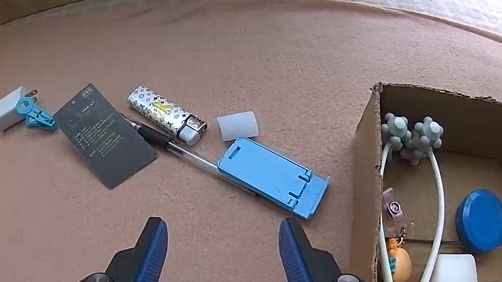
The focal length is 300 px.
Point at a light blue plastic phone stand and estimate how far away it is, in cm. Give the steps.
Location: (271, 176)
Endpoints: (224, 152), (320, 201)
Apparent span = √((320 − 224)² + (201 − 152)²) = 108 px
Real span ≈ 7.9 cm
Distance = focal length × real span ÷ apparent span = 300 × 7.9 ÷ 108 = 21.9 cm
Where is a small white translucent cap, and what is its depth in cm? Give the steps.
Location: (237, 125)
Endpoints: (219, 129), (257, 123)
Apparent span = √((257 − 219)² + (129 − 123)²) = 38 px
Real span ≈ 3.0 cm
Distance = focal length × real span ÷ apparent span = 300 × 3.0 ÷ 38 = 23.7 cm
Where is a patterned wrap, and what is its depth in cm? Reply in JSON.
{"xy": [165, 113], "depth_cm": 24.6}
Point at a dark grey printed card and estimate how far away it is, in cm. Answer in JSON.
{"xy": [105, 134], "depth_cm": 24.1}
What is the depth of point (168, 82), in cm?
27.7
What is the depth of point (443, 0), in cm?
31.1
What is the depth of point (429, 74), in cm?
24.5
